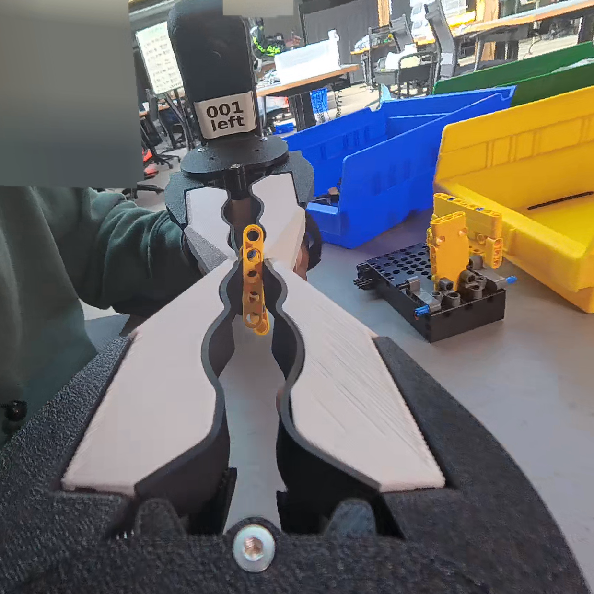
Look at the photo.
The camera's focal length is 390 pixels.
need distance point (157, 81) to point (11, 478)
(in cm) 255 centimeters.
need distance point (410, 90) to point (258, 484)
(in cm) 303 centimeters.
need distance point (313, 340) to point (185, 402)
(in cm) 3 centimeters.
